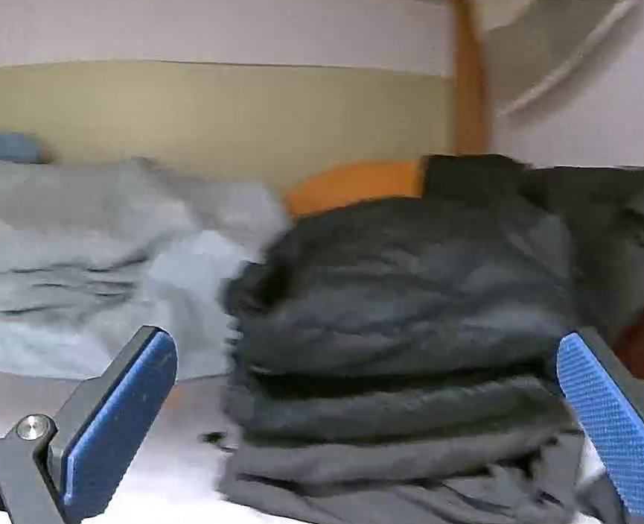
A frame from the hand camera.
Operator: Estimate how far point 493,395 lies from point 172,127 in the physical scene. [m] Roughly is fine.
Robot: 1.06m
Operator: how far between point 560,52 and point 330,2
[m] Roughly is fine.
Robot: 0.66m
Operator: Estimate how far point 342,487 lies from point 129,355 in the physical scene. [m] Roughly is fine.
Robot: 0.28m
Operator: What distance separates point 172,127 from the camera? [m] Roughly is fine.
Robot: 1.10m
